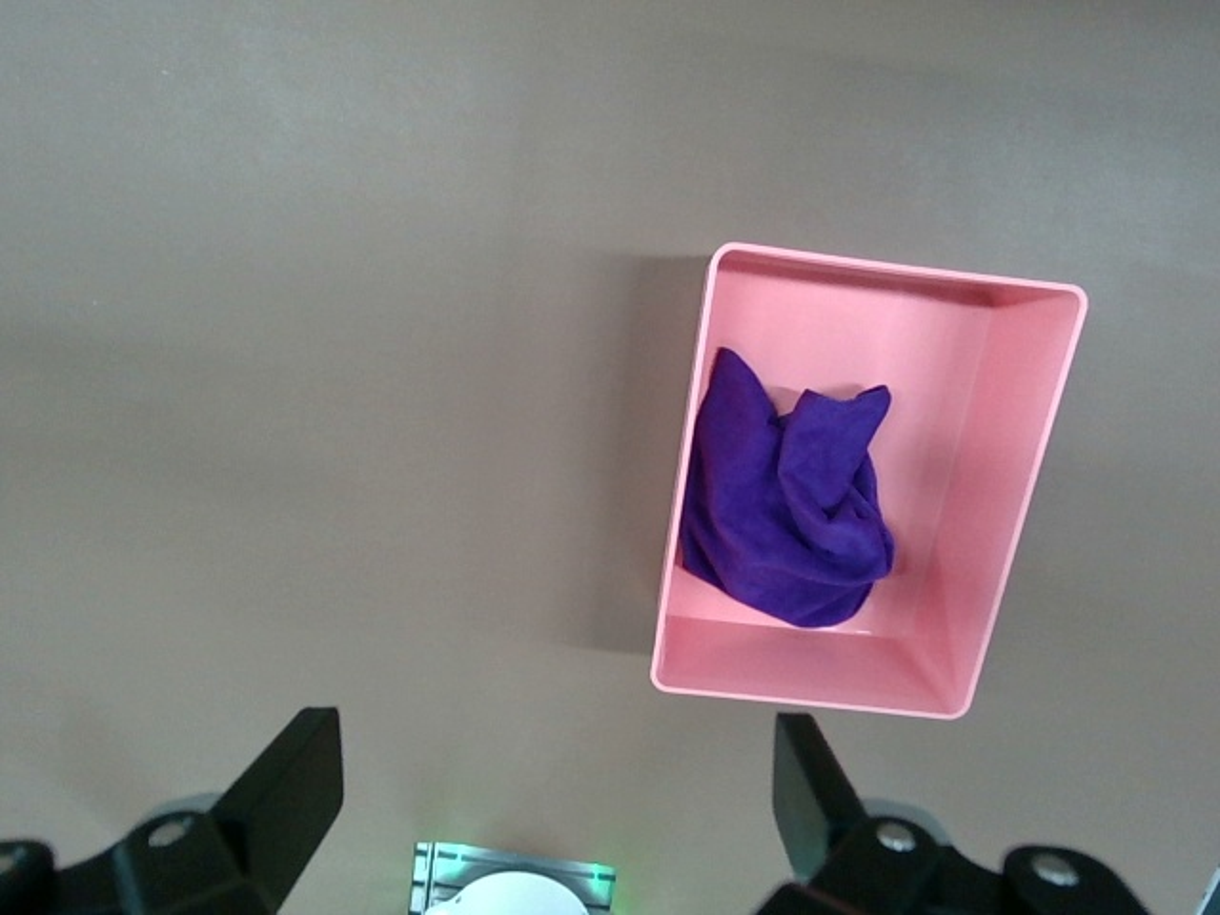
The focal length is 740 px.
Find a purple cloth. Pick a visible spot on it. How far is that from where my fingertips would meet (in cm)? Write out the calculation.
Where the fingertips would meet: pixel (566, 729), depth: about 16.4 cm
Purple cloth: pixel (786, 532), depth: about 58.9 cm
Ahead = object depth - fingertip depth = 58.9 - 16.4 = 42.5 cm
Right of the fingertips: about 14.8 cm
Down from the fingertips: about -0.2 cm
Straight-line distance = sqrt(ahead^2 + right^2 + down^2) = sqrt(42.5^2 + 14.8^2 + (-0.2)^2) = 45.0 cm
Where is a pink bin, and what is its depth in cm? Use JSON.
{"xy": [973, 351], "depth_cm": 57.8}
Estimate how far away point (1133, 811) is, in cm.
70.2
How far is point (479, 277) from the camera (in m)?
0.560
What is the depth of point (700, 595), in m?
0.640
